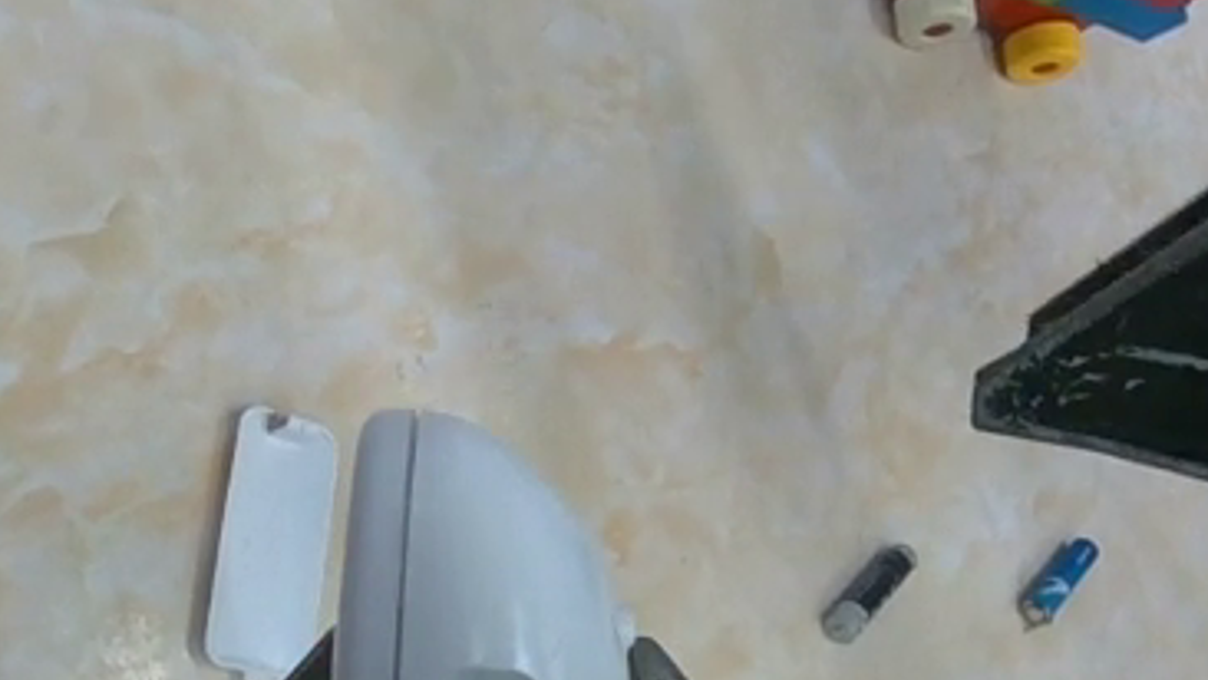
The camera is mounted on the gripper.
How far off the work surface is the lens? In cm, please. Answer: The camera is at 29.3 centimeters.
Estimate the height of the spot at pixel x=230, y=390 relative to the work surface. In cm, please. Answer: It's 0.0 centimeters up.
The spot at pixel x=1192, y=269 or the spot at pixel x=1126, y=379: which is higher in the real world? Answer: The spot at pixel x=1192, y=269 is higher.
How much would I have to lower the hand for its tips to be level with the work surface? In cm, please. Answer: The drop is 17.0 centimeters.
